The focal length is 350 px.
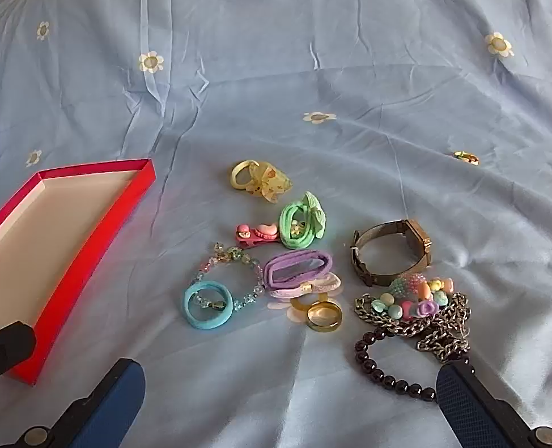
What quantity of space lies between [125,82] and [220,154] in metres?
0.310

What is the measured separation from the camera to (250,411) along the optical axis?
161mm

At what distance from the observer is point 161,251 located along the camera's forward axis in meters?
0.304

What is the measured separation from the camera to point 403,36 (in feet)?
1.584

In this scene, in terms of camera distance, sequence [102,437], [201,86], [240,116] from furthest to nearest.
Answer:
[201,86] → [240,116] → [102,437]

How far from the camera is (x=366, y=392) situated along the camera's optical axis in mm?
166

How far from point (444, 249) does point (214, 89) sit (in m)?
0.460

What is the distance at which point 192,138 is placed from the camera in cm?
47.2

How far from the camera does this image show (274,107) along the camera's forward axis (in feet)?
1.689

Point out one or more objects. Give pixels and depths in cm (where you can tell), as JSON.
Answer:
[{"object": "gold ring", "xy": [325, 315]}, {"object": "purple hair tie", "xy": [297, 267]}, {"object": "watch", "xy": [390, 253], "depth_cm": 25.7}, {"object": "green hair tie", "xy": [302, 225]}, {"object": "clear beaded bracelet", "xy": [225, 253]}, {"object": "blue hair tie", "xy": [207, 306]}]

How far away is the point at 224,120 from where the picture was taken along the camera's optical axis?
0.516 meters

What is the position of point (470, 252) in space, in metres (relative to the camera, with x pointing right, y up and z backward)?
(0.150, -0.019, -0.240)

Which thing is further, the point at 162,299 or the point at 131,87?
the point at 131,87

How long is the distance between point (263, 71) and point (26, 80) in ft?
1.859

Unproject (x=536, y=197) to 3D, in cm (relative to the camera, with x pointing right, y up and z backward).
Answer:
(23.7, 3.1, -25.5)

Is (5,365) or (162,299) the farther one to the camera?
(162,299)

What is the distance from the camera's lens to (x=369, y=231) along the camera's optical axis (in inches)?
10.62

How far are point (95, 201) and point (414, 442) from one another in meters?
0.410
